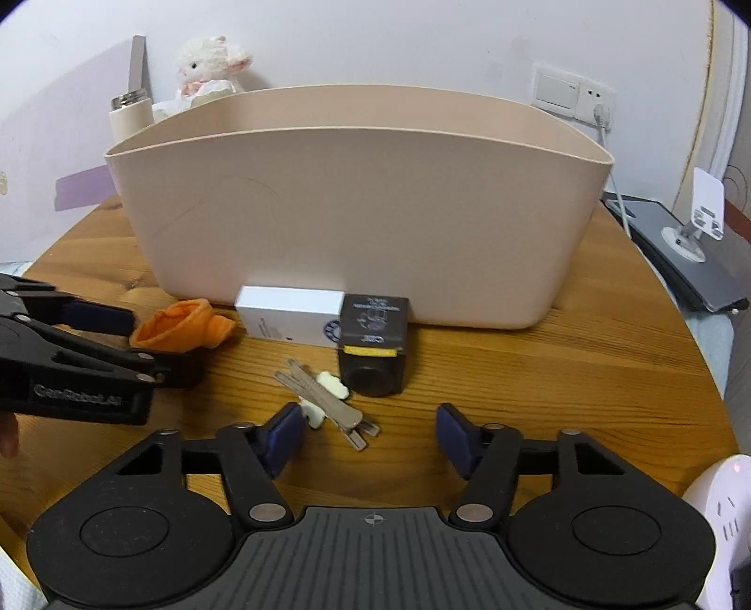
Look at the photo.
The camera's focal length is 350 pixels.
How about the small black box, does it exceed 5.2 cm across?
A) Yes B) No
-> B
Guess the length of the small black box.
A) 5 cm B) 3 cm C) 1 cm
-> A
